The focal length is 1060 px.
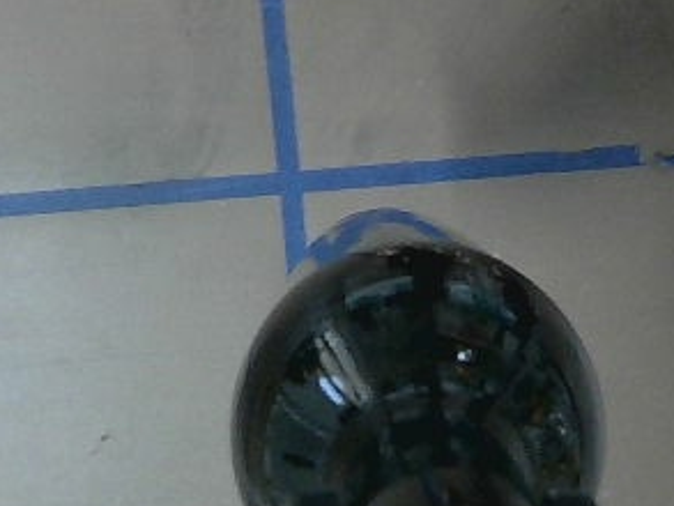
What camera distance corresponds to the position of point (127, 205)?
467mm

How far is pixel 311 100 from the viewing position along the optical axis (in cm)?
45.6

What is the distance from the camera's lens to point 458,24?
449 millimetres

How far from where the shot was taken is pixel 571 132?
18.14 inches

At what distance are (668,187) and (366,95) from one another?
14.0cm

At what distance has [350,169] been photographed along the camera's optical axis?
0.464 metres

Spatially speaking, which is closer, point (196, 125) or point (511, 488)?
point (511, 488)

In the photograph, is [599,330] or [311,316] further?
[599,330]

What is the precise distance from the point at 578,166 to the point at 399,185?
8.0cm

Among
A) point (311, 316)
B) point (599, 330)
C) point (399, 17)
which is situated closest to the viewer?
point (311, 316)

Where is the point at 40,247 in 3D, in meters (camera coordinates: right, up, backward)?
(-0.130, 0.003, -0.471)

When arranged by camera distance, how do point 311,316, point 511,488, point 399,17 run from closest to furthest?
1. point 511,488
2. point 311,316
3. point 399,17

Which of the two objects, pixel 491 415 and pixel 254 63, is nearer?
pixel 491 415

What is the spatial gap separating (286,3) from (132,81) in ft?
0.243

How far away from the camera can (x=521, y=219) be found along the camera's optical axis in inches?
18.50

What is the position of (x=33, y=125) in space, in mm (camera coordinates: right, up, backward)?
(-130, 55, -458)

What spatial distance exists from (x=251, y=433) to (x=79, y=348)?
0.949 feet

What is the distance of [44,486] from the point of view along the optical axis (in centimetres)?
49.8

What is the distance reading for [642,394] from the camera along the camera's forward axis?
1.609 feet

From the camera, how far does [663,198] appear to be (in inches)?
18.45

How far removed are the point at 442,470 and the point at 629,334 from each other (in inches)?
13.74

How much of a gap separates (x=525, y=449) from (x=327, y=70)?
0.293m

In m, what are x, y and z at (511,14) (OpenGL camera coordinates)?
(0.075, 0.102, -0.448)
